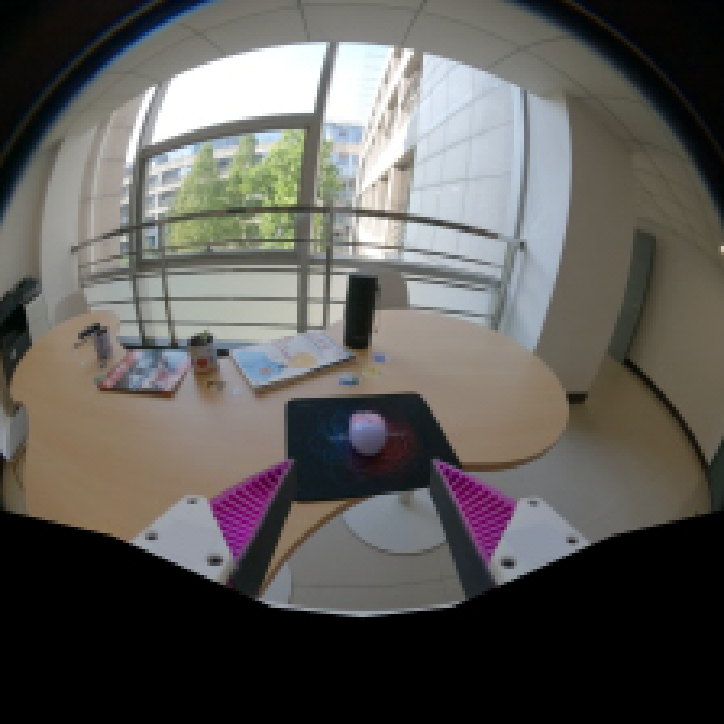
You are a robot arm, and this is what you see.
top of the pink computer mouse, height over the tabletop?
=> About 0.046 m
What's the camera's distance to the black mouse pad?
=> About 0.430 m
